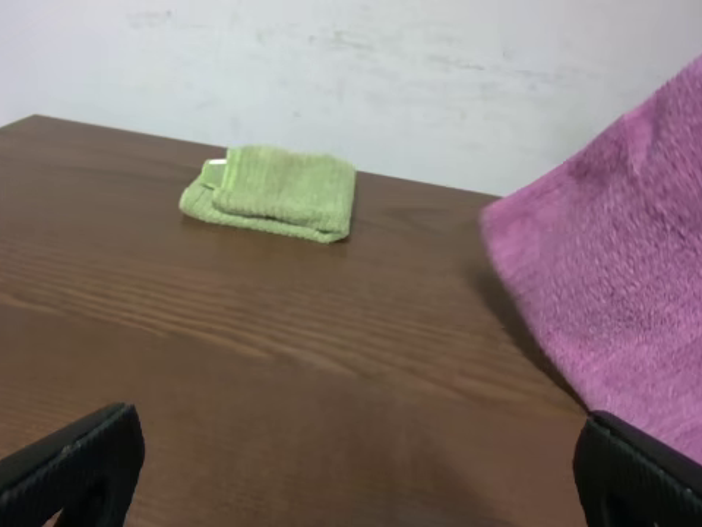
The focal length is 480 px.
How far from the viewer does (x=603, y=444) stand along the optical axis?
0.085m

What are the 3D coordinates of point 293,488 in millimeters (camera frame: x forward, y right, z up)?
(255, -31, -121)

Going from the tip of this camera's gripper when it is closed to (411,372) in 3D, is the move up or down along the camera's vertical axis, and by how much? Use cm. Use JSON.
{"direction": "down", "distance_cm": 4.3}

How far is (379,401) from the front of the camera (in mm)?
310

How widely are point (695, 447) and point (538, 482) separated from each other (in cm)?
10.7

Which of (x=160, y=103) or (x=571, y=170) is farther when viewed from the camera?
(x=160, y=103)

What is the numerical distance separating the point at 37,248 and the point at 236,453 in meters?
0.275

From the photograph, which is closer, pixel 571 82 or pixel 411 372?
pixel 411 372

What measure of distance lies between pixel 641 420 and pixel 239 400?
0.260 meters

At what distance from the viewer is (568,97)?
1.816 ft

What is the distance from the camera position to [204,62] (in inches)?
23.56

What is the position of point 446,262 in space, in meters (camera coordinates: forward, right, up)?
(0.461, 0.093, 0.001)

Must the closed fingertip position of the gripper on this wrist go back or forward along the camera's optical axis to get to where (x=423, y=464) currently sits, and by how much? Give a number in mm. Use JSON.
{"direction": "forward", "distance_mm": 180}

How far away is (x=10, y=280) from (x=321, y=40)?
0.411 metres

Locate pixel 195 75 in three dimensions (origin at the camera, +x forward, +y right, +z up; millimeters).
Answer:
(609, -200, 241)

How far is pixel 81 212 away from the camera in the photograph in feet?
1.522

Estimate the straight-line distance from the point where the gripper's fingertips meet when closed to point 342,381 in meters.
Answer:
0.230

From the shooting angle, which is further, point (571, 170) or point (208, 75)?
point (208, 75)

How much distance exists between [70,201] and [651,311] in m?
0.516

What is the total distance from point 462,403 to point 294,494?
4.97 inches

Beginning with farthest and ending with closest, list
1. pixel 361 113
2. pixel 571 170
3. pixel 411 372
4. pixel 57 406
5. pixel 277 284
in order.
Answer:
pixel 361 113
pixel 277 284
pixel 411 372
pixel 571 170
pixel 57 406

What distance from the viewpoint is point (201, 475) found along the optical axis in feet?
0.836

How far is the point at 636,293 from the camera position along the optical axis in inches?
11.53

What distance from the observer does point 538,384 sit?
0.338 metres

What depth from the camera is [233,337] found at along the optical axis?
1.131 feet

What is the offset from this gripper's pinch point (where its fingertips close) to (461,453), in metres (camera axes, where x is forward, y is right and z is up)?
(0.189, 0.066, -0.080)

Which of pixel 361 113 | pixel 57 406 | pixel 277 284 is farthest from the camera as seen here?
pixel 361 113
